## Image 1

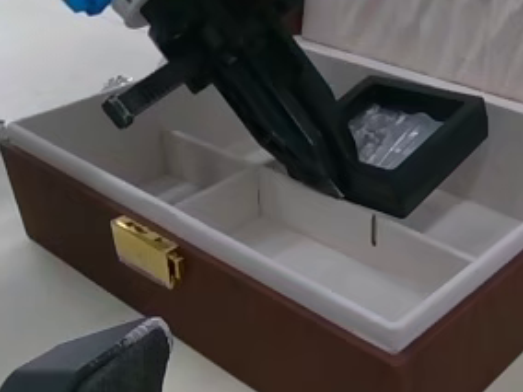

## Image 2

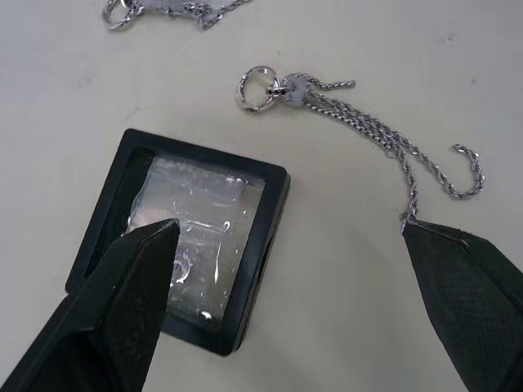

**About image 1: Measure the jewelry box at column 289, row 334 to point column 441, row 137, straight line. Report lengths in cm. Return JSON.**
{"result_cm": 12.7}

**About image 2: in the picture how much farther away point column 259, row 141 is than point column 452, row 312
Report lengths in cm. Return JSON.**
{"result_cm": 6.4}

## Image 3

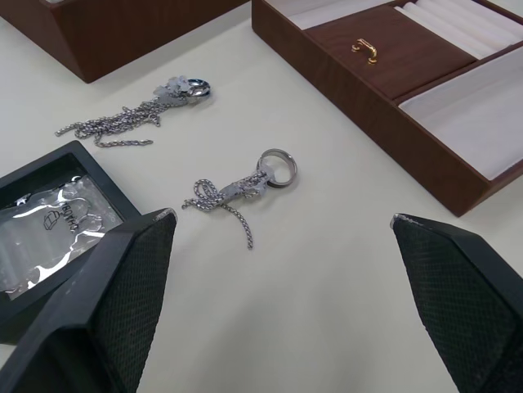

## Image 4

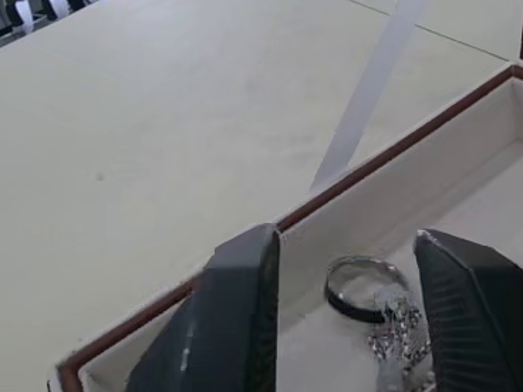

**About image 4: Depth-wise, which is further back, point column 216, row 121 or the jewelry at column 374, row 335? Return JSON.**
{"result": "point column 216, row 121"}

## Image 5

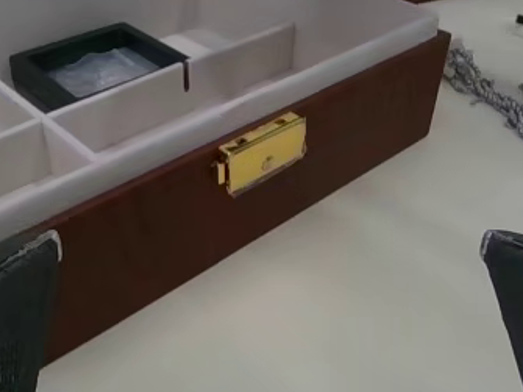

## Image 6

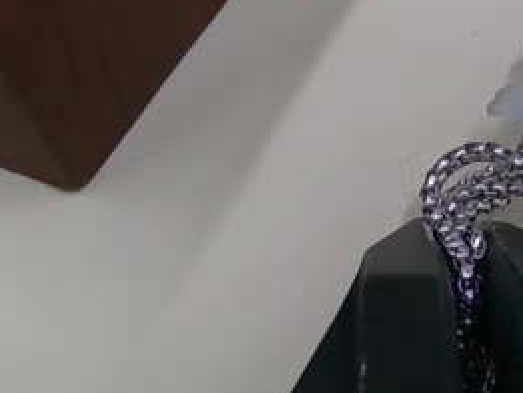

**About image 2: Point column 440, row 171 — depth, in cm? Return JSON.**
{"result_cm": 12.4}

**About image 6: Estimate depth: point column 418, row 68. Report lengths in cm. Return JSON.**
{"result_cm": 11.7}

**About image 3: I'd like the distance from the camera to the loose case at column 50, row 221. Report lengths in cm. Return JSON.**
{"result_cm": 15.3}

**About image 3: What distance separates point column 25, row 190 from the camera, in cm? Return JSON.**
{"result_cm": 15.3}

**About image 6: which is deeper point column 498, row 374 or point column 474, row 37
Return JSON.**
{"result": "point column 474, row 37"}

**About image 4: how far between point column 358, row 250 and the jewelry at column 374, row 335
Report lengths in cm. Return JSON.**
{"result_cm": 2.9}

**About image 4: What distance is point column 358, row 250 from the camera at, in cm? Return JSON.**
{"result_cm": 16.7}

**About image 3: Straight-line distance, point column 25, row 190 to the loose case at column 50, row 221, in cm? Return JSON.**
{"result_cm": 1.9}

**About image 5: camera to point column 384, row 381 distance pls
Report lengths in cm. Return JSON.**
{"result_cm": 18.4}

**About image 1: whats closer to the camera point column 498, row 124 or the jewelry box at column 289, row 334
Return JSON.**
{"result": "jewelry box at column 289, row 334"}

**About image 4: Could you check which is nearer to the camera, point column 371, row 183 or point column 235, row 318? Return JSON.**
{"result": "point column 235, row 318"}

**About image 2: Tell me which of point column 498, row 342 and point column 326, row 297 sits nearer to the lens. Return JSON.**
{"result": "point column 498, row 342"}

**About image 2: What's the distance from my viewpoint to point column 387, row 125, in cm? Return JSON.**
{"result_cm": 13.1}

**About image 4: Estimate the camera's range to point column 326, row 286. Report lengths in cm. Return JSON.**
{"result_cm": 15.8}

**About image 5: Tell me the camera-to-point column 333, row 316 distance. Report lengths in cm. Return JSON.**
{"result_cm": 20.4}

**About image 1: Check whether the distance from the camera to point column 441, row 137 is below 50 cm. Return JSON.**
{"result": true}

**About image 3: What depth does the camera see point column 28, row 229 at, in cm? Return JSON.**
{"result_cm": 15.1}

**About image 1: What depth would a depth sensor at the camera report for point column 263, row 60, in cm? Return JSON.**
{"result_cm": 30.0}

